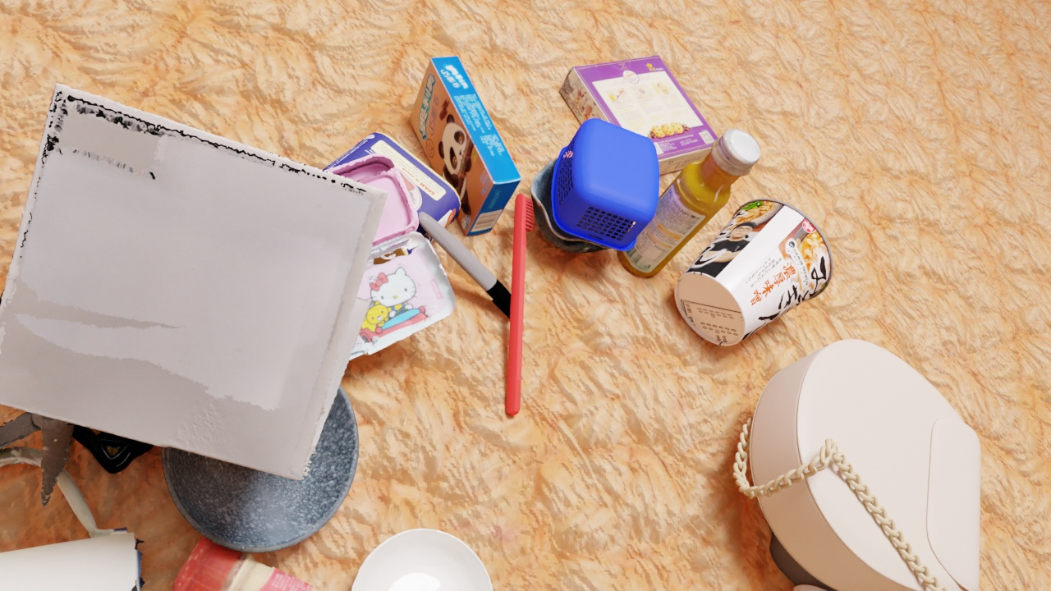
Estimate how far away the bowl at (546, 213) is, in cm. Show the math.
Endpoints: (543, 167), (593, 252)
Physical size: about 9.9 cm
Size in the image = sqrt((593 - 543)^2 + (252 - 167)^2) = 99 px
Focal length: about 750 px
Distance from the camera = focal length * physical size / size in the image = 750 * 9.9 / 99 = 75.0 cm
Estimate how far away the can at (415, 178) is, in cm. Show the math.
Endpoints: (336, 158), (457, 215)
Physical size: about 12.1 cm
Size in the image = sqrt((457 - 336)^2 + (215 - 158)^2) = 134 px
Distance from the camera = focal length * physical size / size in the image = 750 * 12.1 / 134 = 67.7 cm
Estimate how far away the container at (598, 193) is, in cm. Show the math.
Endpoints: (605, 121), (605, 246)
Physical size: about 12.0 cm
Size in the image = 246 - 121 = 125 px
Distance from the camera = focal length * physical size / size in the image = 750 * 12.0 / 125 = 72.0 cm
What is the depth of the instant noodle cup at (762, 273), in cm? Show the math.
Endpoints: (806, 216), (701, 338)
Physical size: about 16.4 cm
Size in the image = sqrt((806 - 701)^2 + (338 - 216)^2) = 161 px
Distance from the camera = focal length * physical size / size in the image = 750 * 16.4 / 161 = 76.4 cm
